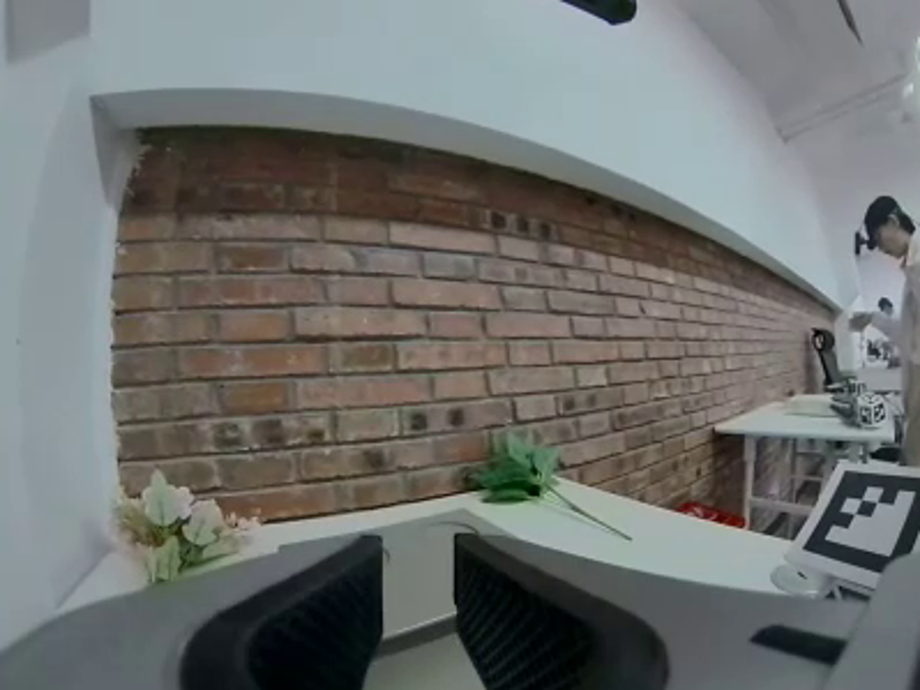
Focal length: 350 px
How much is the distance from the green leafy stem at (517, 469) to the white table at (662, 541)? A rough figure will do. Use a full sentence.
Taking depth into account, the green leafy stem at (517, 469) and the white table at (662, 541) are 10 in apart.
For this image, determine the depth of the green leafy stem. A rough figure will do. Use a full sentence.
Seen from the camera, the green leafy stem lies at a depth of 23 in.
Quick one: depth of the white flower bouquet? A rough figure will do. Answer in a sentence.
The distance between the camera and the white flower bouquet comes out to 14 in.
